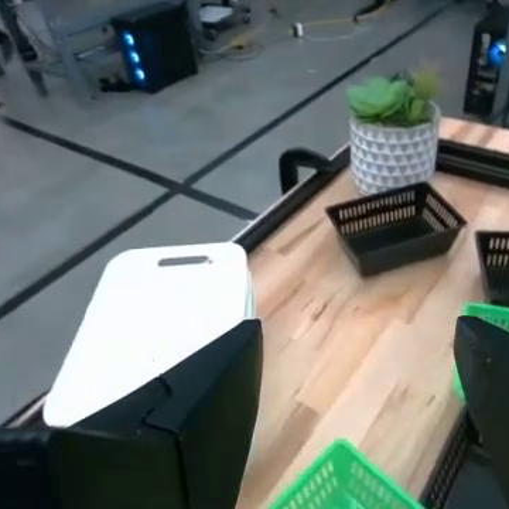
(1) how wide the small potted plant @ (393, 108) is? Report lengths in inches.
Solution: Something like 4.8 inches.
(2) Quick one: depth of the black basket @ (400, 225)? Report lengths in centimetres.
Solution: It's roughly 66.4 centimetres from the lens.
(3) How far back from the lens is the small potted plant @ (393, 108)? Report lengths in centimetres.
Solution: It's roughly 64.0 centimetres from the lens.
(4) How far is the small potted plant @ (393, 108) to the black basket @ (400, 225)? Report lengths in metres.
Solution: Somewhere around 0.165 metres.
